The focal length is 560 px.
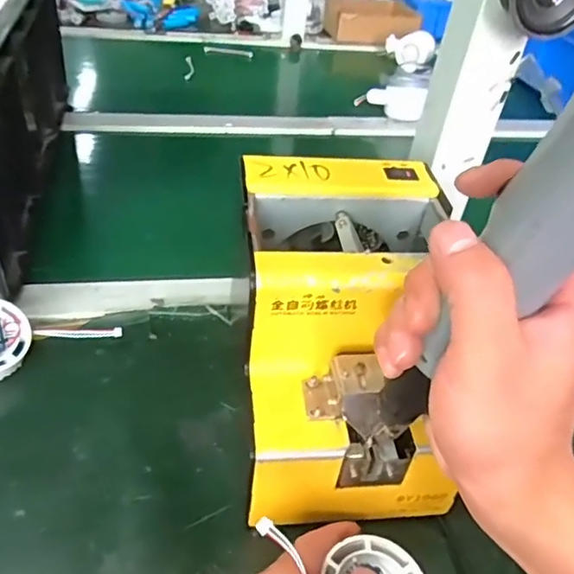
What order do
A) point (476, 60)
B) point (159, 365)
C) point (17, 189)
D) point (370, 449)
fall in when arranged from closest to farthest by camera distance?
point (370, 449) < point (476, 60) < point (159, 365) < point (17, 189)

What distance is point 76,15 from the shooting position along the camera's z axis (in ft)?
3.144

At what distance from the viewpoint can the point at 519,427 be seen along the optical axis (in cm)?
19.4

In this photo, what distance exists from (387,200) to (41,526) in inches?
10.90

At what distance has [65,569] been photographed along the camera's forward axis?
29.5 centimetres

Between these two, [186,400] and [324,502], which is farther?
[186,400]

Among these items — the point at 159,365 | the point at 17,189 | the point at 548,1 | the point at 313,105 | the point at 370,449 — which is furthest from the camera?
the point at 313,105

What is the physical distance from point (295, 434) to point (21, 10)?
0.448 m

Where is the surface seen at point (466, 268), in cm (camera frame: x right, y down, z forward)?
(5.9, -0.6, 18.2)

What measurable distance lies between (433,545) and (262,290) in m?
0.183

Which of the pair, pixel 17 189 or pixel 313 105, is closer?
pixel 17 189

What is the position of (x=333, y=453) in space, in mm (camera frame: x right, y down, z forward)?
(23, 84, 281)

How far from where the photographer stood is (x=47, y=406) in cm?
37.7

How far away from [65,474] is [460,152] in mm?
339

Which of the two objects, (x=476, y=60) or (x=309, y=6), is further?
(x=309, y=6)

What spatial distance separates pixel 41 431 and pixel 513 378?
302mm

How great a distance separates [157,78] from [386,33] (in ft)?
1.372

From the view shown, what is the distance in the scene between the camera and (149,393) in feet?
1.277

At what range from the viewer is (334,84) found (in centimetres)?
107.4

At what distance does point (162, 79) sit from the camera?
983mm

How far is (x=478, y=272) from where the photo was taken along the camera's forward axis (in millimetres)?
180

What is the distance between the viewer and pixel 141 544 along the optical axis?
30.9 cm

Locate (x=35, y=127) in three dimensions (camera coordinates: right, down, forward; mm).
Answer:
(-279, -177, 619)
